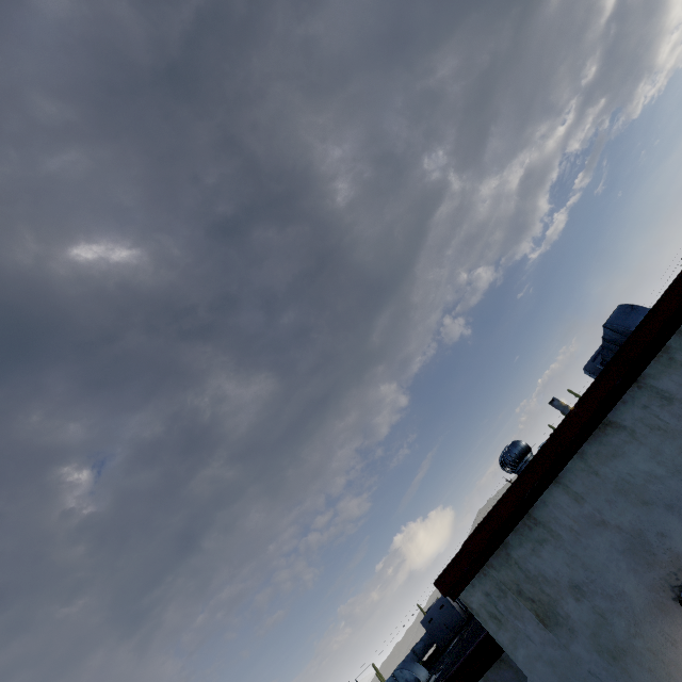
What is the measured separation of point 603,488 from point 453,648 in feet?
30.7

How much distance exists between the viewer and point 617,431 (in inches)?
129

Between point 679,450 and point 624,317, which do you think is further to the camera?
point 624,317

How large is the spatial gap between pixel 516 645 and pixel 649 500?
195 centimetres

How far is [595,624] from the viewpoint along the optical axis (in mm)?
3123

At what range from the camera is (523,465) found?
5.60 meters

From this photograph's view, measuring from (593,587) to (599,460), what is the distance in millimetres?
1153

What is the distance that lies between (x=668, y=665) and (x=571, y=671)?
766 millimetres

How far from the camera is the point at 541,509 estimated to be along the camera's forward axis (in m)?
3.52

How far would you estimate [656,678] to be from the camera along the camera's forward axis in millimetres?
2844

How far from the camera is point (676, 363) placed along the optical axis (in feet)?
10.3

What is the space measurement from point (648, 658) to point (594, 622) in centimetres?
38

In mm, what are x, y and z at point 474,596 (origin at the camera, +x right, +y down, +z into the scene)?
(1461, 2788, 3725)

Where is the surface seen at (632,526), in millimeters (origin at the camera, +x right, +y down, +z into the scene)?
(2651, 1691, 3102)

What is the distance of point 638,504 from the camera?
311 cm

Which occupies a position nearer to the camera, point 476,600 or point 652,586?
point 652,586

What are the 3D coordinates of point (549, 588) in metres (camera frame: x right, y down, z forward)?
(2.05, 2.44, 3.36)

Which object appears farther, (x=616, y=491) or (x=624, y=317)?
(x=624, y=317)

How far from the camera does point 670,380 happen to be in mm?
3135

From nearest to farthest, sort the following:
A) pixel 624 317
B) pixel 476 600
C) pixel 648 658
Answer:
pixel 648 658 → pixel 476 600 → pixel 624 317

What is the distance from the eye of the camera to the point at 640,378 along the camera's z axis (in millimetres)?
3260

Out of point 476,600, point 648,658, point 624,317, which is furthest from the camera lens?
point 624,317

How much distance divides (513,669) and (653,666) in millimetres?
2540
